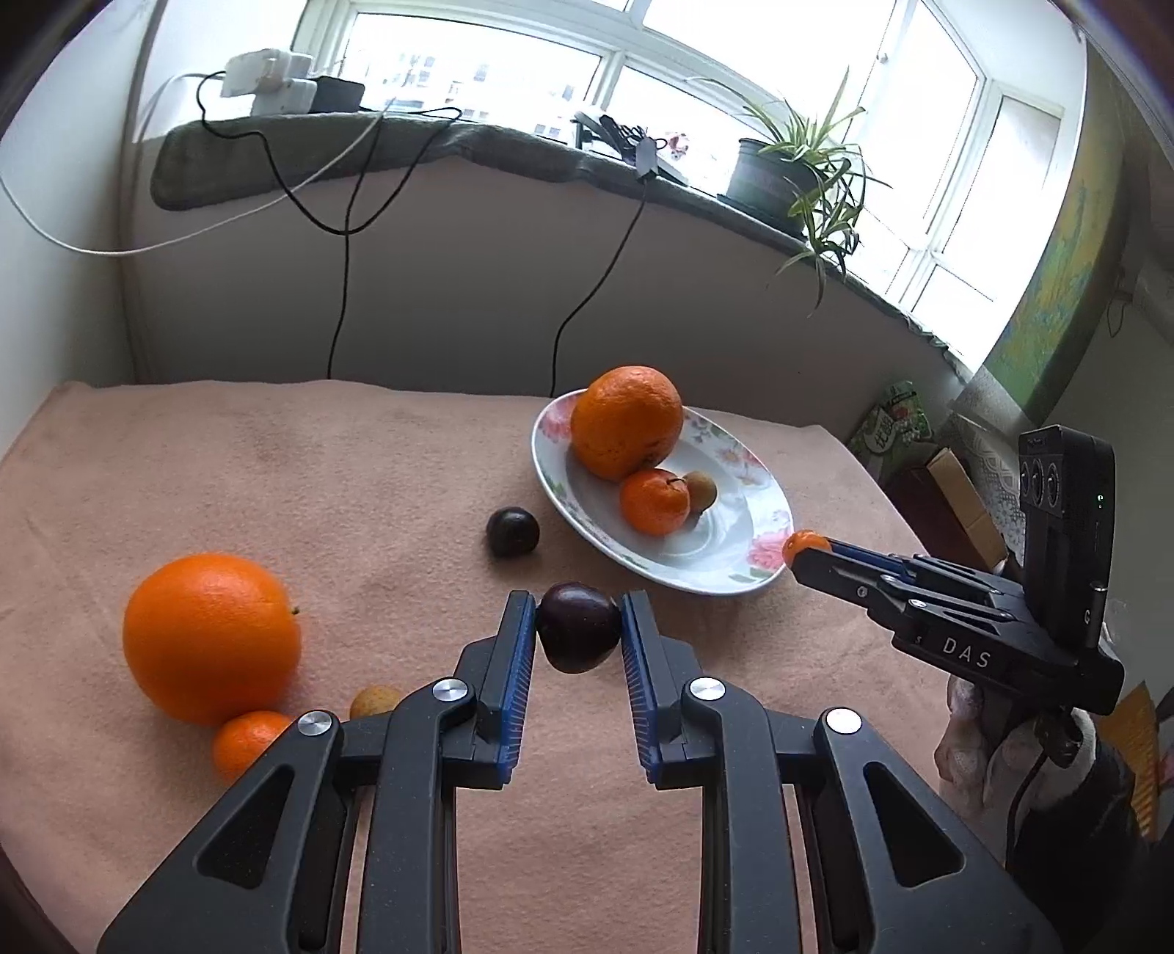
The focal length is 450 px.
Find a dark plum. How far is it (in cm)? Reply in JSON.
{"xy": [577, 635], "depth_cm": 10.9}
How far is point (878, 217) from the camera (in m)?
1.290
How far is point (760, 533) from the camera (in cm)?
27.7
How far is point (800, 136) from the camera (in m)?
0.449
